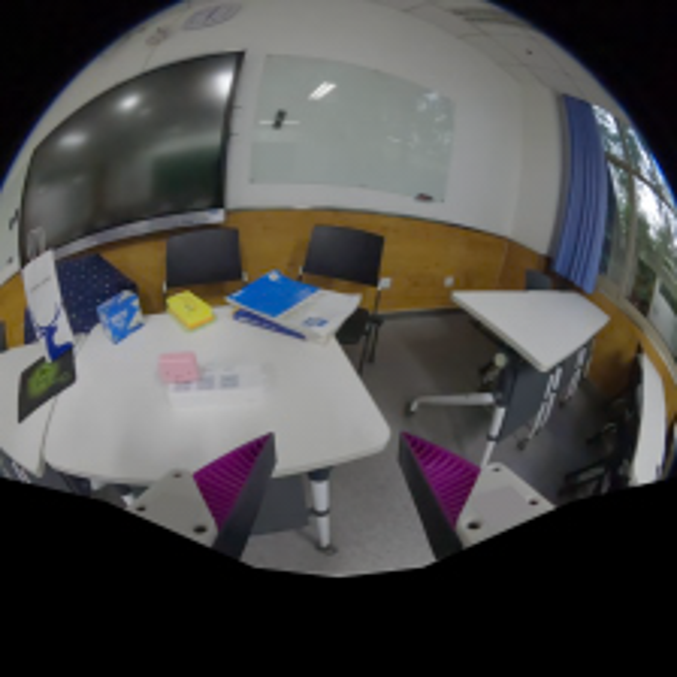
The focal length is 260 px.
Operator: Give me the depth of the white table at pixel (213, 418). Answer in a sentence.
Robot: That's 0.39 meters.
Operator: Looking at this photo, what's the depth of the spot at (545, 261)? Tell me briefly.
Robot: 2.08 meters from the camera.
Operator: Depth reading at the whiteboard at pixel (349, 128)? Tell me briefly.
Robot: About 1.29 meters from the camera.
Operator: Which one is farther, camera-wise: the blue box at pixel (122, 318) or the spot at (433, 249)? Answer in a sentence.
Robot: The spot at (433, 249) is farther.
